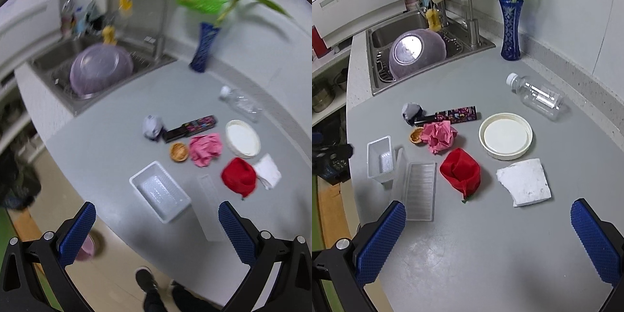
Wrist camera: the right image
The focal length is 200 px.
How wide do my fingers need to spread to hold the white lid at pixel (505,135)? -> about 9.7 centimeters
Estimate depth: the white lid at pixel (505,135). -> about 35.7 centimeters
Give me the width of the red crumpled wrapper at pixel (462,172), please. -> about 6.9 centimeters
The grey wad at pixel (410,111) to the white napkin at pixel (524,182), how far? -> about 26.0 centimeters
